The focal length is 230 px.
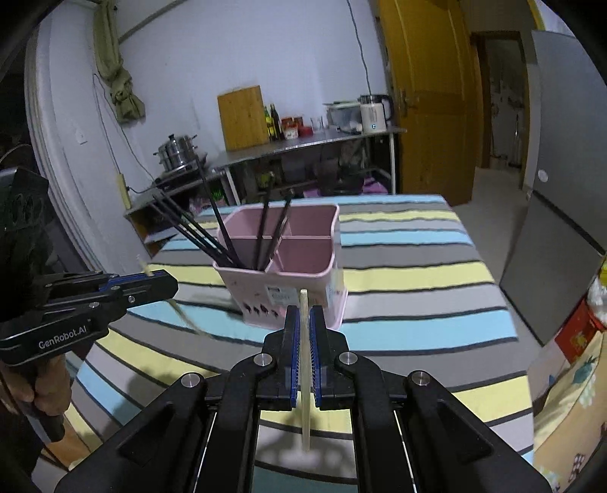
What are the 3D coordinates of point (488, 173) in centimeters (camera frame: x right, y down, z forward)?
(242.9, -105.7, 218.0)

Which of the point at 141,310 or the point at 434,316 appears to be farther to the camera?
the point at 141,310

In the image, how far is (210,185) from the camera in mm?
1260

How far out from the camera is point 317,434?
0.190 metres

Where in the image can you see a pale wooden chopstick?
(304, 379)

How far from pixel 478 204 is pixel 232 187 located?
2.091m

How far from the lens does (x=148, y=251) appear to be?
136.2 cm

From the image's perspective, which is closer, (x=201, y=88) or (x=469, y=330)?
(x=469, y=330)

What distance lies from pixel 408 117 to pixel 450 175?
0.643 meters

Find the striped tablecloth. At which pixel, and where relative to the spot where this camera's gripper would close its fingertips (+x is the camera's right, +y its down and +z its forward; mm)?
[410, 243], offset (193, -57, 259)

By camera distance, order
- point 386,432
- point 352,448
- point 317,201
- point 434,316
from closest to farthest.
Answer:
point 386,432
point 352,448
point 434,316
point 317,201

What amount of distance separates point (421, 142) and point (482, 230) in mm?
831

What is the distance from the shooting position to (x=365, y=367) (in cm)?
7.2

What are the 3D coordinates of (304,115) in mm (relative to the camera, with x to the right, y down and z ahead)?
(20, -997, 1457)

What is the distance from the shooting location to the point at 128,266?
1.159 metres

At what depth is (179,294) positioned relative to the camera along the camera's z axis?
40.3 centimetres

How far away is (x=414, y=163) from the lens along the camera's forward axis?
143.3 centimetres

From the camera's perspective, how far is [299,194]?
65.71 inches

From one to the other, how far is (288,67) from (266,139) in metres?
0.578
